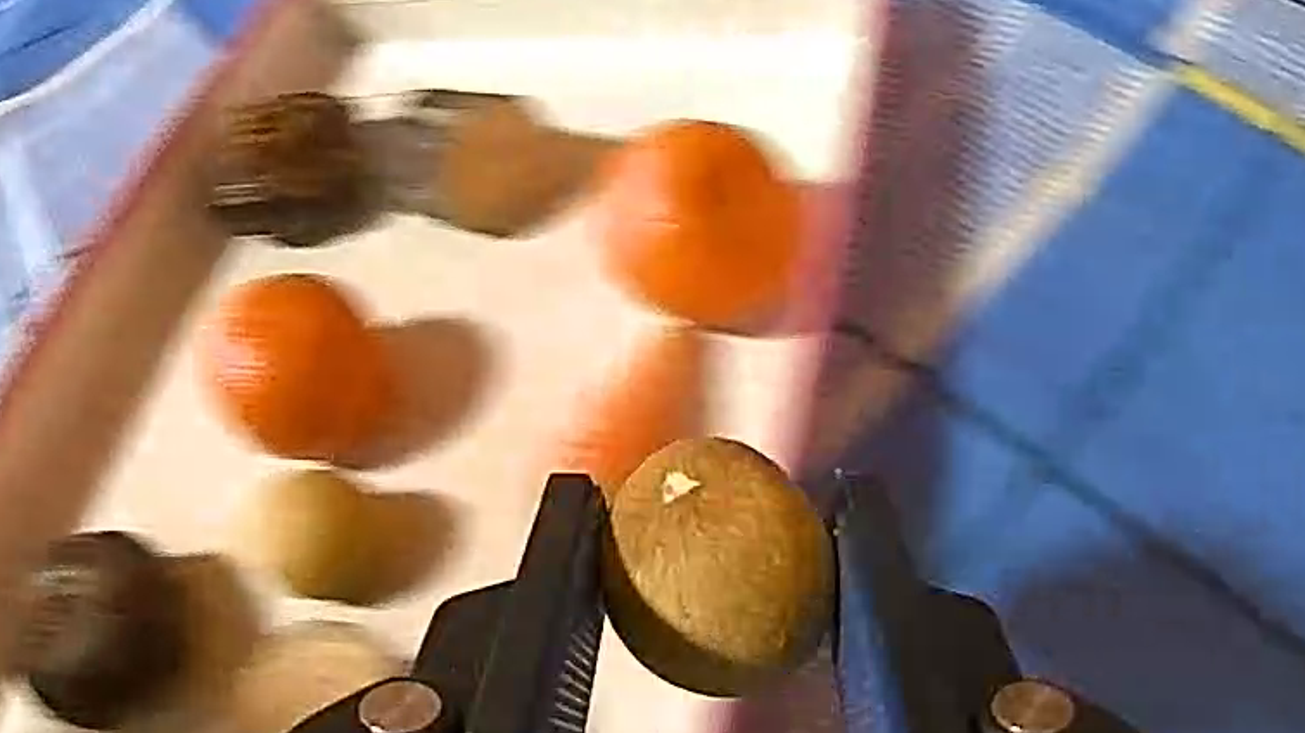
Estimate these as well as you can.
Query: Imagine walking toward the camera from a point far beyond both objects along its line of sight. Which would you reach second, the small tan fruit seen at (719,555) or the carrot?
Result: the small tan fruit
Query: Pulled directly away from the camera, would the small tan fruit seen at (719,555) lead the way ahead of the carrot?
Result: no
